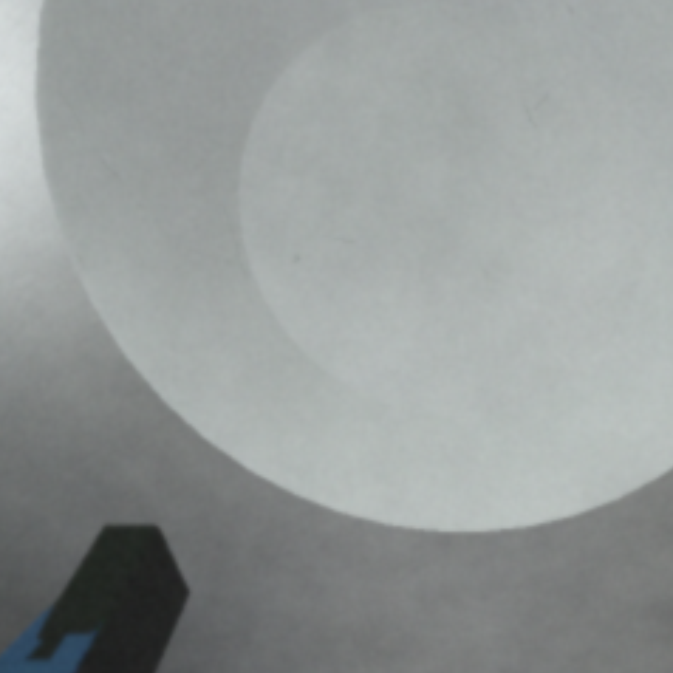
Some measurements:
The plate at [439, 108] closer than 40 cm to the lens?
Yep.

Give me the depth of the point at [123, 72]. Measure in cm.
Around 18.9 cm.

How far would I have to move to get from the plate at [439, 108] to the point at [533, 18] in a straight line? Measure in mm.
Around 30 mm.

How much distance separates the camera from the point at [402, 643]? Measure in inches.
Around 12.1 in.

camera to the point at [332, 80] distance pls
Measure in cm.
Around 18.6 cm.

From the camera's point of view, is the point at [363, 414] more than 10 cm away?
Yep.

